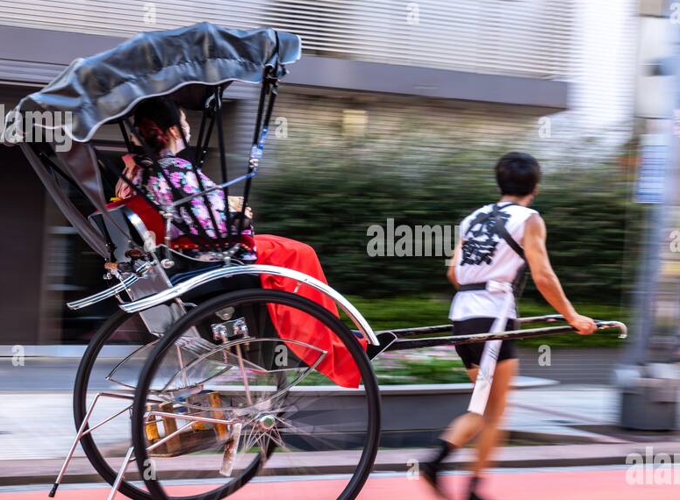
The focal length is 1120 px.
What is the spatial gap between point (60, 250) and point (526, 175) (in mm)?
9673

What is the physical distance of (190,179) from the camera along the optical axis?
5145 millimetres

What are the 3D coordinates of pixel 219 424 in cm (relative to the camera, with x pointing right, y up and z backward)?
(-54, -79, -510)

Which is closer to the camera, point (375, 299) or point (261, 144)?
point (261, 144)

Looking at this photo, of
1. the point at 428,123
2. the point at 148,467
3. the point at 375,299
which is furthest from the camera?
the point at 428,123

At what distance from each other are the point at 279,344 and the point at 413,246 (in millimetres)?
6889

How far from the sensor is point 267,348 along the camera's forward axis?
5.22 m

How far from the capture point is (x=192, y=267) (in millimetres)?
5224

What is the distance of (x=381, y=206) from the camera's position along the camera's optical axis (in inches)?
469

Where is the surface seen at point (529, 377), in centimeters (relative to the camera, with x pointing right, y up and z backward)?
(207, -139, -1214)

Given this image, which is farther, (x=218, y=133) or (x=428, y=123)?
(x=428, y=123)

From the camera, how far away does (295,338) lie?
203 inches

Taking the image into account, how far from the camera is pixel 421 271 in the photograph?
11788mm

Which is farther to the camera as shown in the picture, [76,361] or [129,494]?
[76,361]

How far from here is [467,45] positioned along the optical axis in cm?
1508

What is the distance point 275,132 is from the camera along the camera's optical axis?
13.4 m

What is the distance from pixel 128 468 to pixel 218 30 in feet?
7.80

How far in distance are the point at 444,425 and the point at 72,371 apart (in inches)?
245

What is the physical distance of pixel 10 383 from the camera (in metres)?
11.6

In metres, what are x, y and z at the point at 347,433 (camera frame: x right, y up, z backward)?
(0.03, -0.87, -5.30)

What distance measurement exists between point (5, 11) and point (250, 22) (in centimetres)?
288

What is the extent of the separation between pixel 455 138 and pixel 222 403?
27.5ft

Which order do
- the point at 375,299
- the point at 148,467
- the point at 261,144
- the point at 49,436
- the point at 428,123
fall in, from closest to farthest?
the point at 148,467 → the point at 261,144 → the point at 49,436 → the point at 375,299 → the point at 428,123
